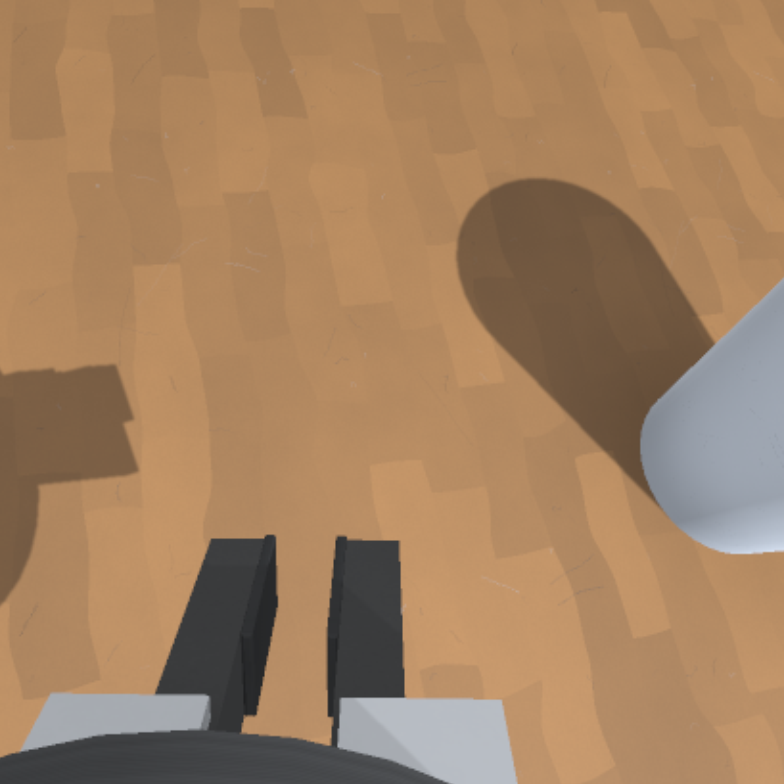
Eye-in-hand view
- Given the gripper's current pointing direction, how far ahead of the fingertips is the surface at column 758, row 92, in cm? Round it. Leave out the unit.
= 27
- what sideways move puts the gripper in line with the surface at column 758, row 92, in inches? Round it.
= 7 right
